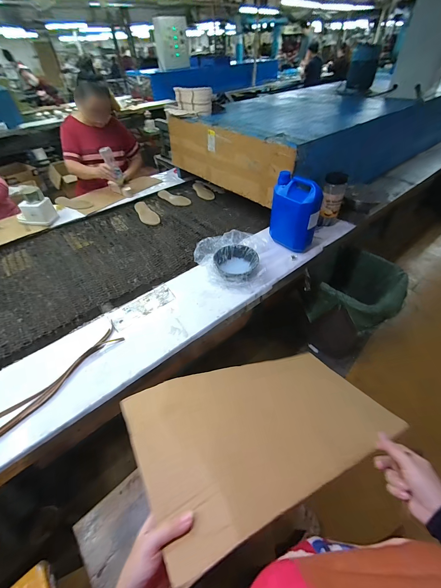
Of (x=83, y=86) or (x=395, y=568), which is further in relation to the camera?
(x=83, y=86)

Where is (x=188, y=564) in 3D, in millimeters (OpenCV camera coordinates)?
(-36, 309, 282)

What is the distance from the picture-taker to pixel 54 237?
125.9cm

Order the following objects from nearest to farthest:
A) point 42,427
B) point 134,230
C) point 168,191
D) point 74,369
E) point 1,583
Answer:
1. point 42,427
2. point 74,369
3. point 1,583
4. point 134,230
5. point 168,191

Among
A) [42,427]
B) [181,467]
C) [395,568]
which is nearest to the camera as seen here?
[395,568]

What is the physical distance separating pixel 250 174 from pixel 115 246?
2.378 feet

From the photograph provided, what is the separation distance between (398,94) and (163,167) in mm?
1740

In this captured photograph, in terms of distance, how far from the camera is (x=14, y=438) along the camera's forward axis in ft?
1.908

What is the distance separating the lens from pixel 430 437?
1326mm

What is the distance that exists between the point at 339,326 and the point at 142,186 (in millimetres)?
1510

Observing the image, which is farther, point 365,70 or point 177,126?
point 365,70

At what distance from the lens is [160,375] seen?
1175 millimetres

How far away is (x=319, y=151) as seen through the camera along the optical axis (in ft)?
3.187

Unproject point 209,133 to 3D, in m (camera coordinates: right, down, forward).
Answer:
(-0.052, -0.792, 1.218)

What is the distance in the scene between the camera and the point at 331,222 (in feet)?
3.806

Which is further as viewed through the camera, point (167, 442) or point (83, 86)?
point (83, 86)

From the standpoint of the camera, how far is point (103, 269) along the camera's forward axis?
1.045 meters

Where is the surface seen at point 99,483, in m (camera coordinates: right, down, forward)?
(-0.503, 0.789, 1.025)

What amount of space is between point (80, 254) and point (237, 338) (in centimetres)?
89.1

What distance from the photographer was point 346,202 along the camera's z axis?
1229mm

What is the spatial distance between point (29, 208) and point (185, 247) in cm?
80.0

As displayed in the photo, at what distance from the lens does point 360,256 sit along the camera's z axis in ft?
4.839

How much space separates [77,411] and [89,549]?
0.348 meters
